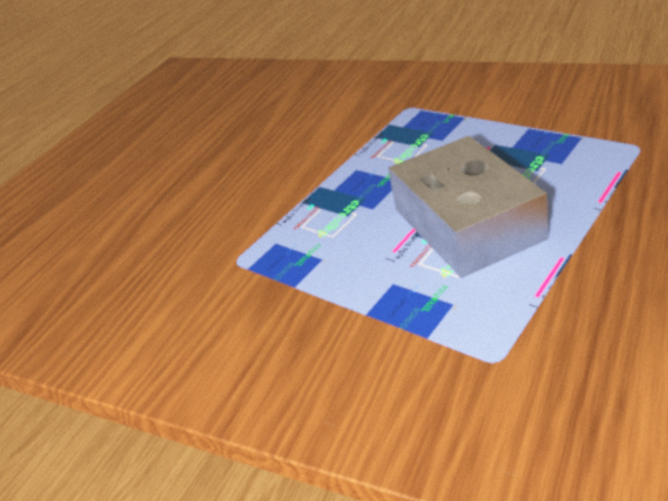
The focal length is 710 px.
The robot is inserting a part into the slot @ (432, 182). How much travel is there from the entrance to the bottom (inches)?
0.6 inches.
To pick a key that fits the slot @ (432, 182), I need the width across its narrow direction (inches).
0.6 inches.
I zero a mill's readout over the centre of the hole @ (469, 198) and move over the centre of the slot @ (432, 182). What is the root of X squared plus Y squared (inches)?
2.2 inches.
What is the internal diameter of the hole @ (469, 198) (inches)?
1.0 inches.
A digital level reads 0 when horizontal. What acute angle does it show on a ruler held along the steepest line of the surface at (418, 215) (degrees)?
90°.
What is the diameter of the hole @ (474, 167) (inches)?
1.2 inches.
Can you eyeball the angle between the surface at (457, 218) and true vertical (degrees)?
90°.
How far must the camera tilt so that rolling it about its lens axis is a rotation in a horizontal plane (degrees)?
52°.
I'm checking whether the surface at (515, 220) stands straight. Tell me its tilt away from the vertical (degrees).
0°.
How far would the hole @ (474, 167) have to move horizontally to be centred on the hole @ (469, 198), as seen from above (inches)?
2.4 inches.
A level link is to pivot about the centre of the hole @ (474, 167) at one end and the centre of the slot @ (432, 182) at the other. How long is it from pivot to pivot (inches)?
2.1 inches.
